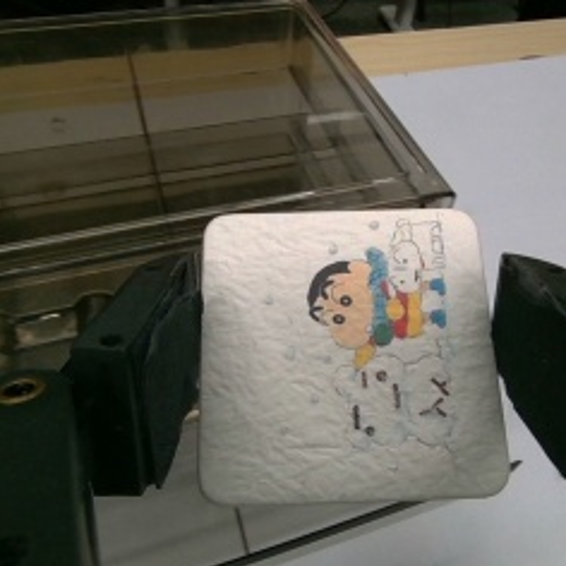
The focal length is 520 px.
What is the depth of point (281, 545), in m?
0.18
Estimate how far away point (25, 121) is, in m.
0.21
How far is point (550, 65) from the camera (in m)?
0.40
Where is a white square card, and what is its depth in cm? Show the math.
Pixel: (351, 353)
Edges: (348, 211), (354, 501)
Apparent size = √((354 - 348)² + (501 - 211)²) = 290 px
True size ≈ 5.3 cm
Depth = focal length · true size / apparent size = 520 · 5.3 / 290 = 9.5 cm
